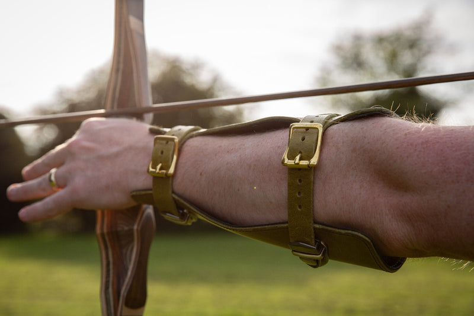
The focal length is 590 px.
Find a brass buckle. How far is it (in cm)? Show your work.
Position in the image: (298, 157)
Endpoints: (295, 167), (313, 123)
Size in pixels = sqrt((313 - 295)^2 + (167 - 123)^2) = 48 px
True size: about 3.7 cm
Distance from the camera = focal length * true size / size in pixels = 590 * 3.7 / 48 = 45.5 cm
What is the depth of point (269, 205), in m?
0.48
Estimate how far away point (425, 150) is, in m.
0.42
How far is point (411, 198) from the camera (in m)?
0.43
